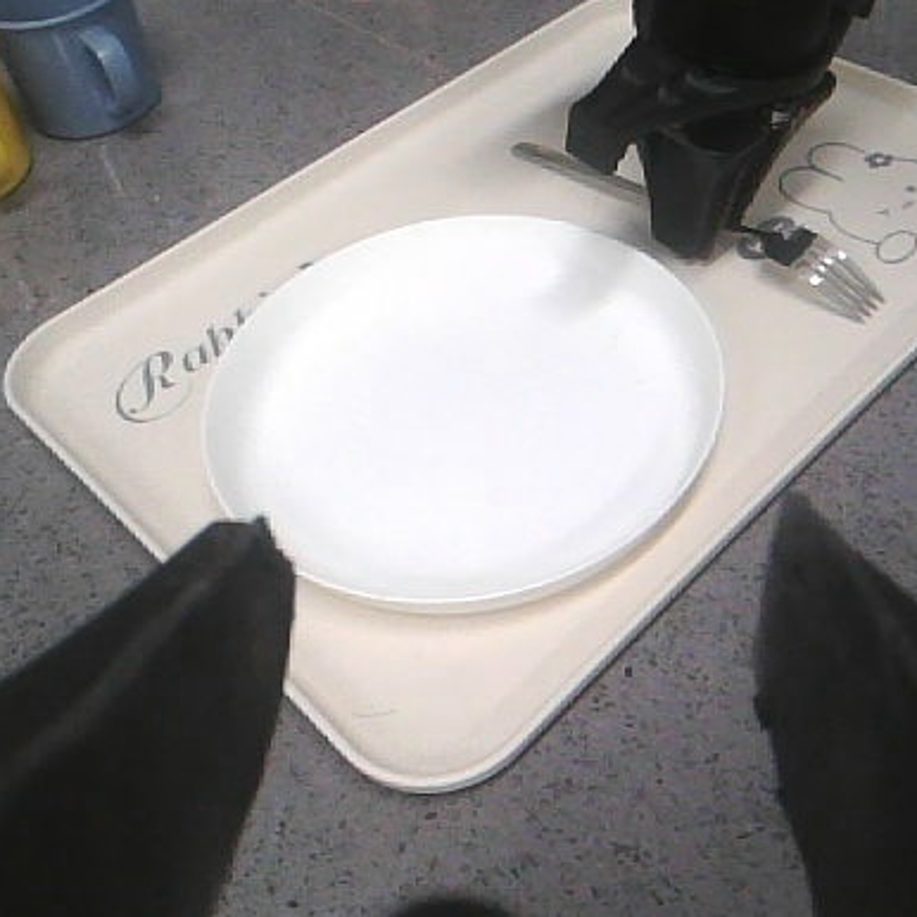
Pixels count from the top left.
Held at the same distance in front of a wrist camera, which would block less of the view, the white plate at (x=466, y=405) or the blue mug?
the blue mug
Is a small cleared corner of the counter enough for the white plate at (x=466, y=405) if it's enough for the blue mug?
no
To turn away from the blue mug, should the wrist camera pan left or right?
right
